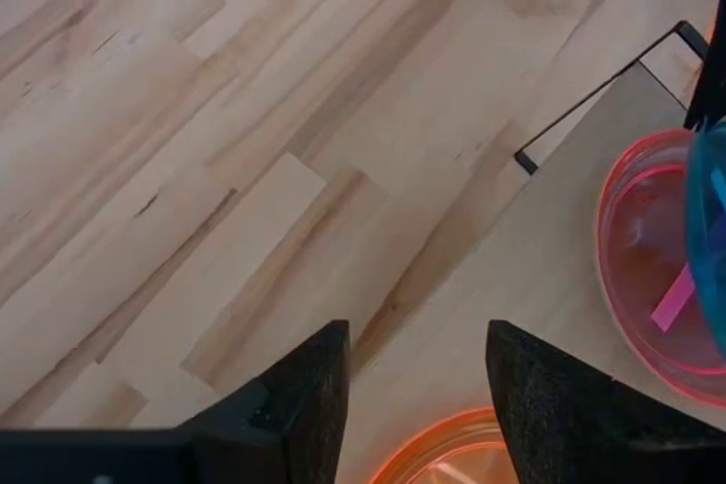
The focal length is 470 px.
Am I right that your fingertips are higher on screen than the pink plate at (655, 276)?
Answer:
no
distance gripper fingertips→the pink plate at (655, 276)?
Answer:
0.209 metres
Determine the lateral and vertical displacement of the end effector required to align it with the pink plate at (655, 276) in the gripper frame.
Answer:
right by 0.142 metres / down by 0.039 metres
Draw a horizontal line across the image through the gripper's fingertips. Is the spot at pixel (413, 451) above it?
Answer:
no
